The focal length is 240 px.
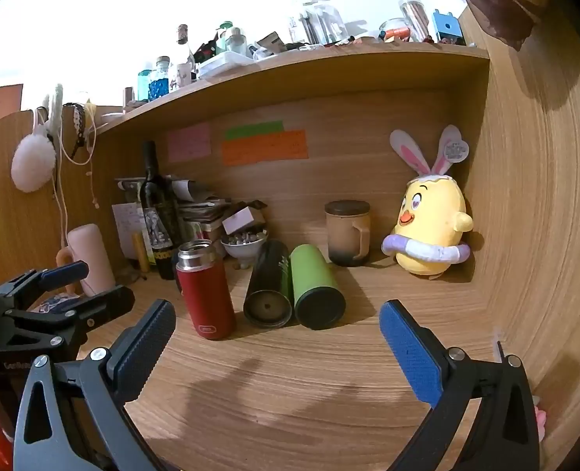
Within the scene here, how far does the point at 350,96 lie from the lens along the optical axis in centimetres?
43.2

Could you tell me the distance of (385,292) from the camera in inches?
14.51

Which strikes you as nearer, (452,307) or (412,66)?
(412,66)

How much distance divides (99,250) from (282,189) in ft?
1.415

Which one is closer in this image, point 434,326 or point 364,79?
point 434,326

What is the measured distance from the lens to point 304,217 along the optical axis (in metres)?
0.553

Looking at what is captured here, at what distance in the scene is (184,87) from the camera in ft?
0.970

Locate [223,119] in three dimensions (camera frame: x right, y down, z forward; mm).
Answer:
(-157, -282, 522)

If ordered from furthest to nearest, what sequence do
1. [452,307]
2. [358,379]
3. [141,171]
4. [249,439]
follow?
[141,171] > [452,307] > [358,379] > [249,439]

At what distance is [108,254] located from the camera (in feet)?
1.572

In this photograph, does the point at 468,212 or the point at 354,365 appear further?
the point at 468,212

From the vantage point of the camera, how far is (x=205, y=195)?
566 millimetres

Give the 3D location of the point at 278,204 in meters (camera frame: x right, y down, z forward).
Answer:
(-0.027, -0.071, 0.561)

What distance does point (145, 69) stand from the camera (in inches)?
15.92

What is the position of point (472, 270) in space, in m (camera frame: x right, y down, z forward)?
(0.323, 0.061, 0.334)

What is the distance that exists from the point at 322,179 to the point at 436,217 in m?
0.262

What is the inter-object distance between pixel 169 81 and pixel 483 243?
1.988 feet

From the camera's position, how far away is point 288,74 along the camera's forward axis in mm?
293

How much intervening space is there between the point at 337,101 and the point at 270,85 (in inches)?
6.85

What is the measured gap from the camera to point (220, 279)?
11.16 inches

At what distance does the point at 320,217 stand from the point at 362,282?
0.626 ft

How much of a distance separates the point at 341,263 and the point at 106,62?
108.7 centimetres

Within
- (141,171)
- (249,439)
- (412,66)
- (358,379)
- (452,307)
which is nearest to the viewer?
(249,439)
